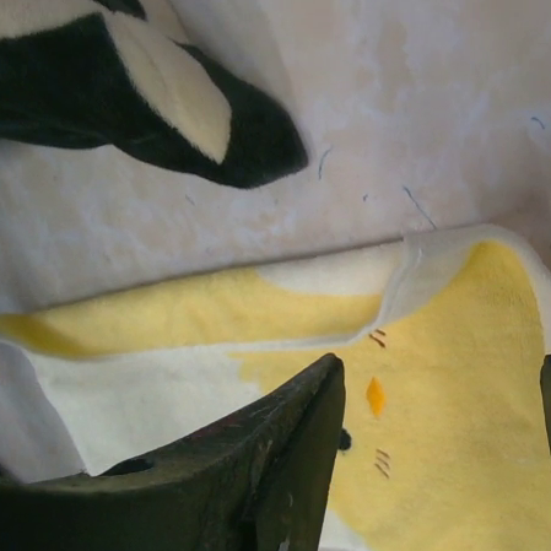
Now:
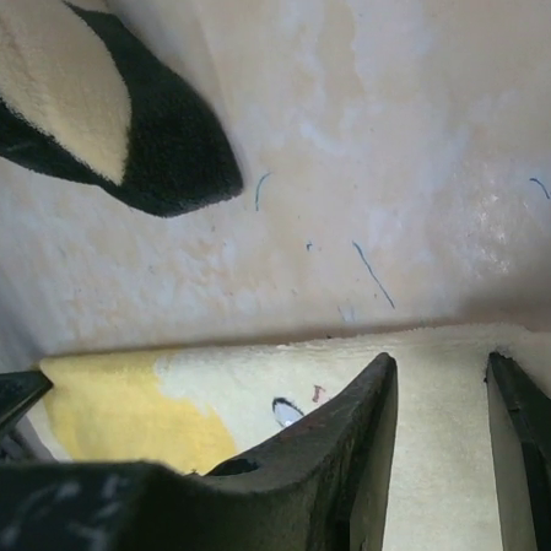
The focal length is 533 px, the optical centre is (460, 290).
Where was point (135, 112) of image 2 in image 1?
[234, 108]
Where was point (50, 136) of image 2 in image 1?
[174, 128]
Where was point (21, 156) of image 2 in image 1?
[143, 148]
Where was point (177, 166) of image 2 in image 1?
[263, 147]
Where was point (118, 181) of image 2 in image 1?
[220, 160]
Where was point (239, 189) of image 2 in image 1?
[306, 164]
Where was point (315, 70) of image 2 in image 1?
[374, 68]
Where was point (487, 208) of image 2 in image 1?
[503, 142]
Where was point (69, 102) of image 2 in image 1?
[190, 101]
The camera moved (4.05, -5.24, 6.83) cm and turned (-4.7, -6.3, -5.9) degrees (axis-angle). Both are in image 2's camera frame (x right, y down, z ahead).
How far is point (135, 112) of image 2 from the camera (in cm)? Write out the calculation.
Same point in image 1: (234, 108)
Lens distortion: small
Corrected for the turn = (234, 108) rotated by (4.7, 6.3, 5.9) degrees = (316, 46)
Shift in x = 316 - 135 = 181 px
Pixels from centre = 316 - 460 = -144 px
Depth = (focal length · move right - pixels from centre · move ahead) / shift = (533 · 4.05 - (-144) · 6.83) / 181 = (2158.65 - (-983.52)) / 181 = 3142.17 / 181 = 17.4 cm
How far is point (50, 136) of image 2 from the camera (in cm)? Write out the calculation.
Same point in image 1: (174, 128)
Lens distortion: too large to triangulate
Estimated depth ≈ 16.8 cm
